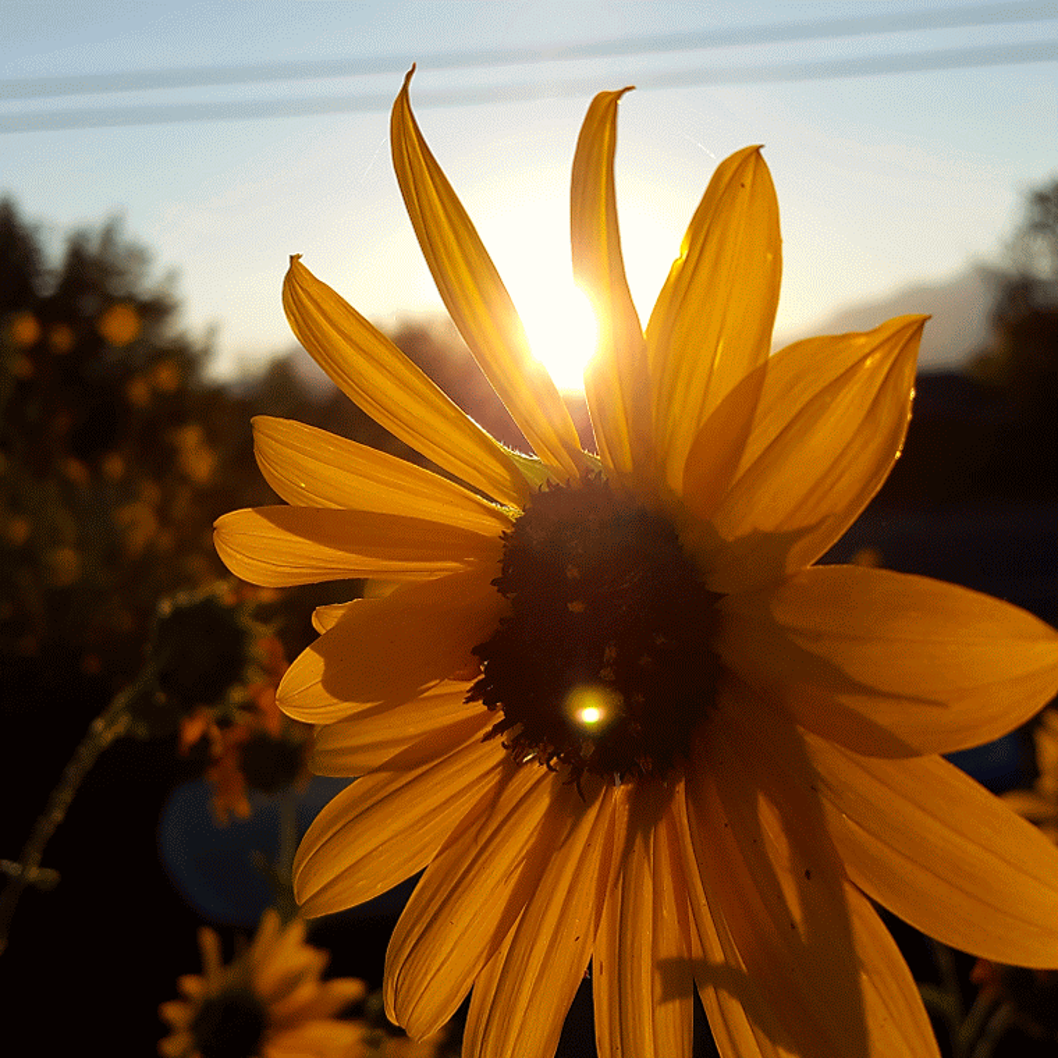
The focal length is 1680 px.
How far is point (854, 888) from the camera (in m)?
0.162
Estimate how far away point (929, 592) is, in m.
0.146
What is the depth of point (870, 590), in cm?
14.9
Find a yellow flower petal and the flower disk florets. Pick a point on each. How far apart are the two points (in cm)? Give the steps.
Yellow flower petal: pixel (478, 299), depth ≈ 16.9 cm
Flower disk florets: pixel (599, 636), depth ≈ 17.7 cm
Offset in the image plane ≈ 3.7 cm
Depth offset = 17.7 − 16.9 = 0.8 cm
Distance = √(offset in the image plane² + depth offset²) = √(3.7² + 0.8²) = 3.8 cm
